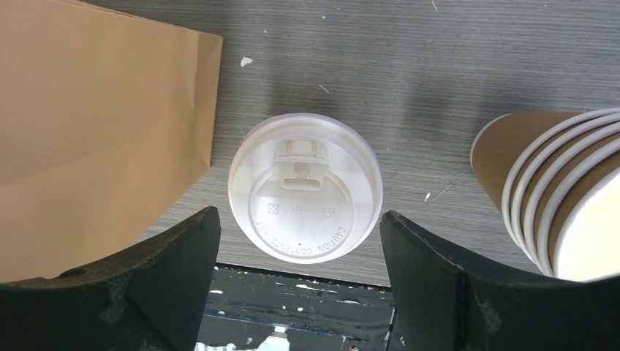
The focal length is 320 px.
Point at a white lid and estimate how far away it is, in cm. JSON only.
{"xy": [305, 198], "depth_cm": 17.1}
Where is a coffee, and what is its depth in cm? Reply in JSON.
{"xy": [562, 191], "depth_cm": 12.3}
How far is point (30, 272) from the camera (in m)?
0.117
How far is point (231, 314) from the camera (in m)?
0.337
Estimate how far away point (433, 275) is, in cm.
9.1
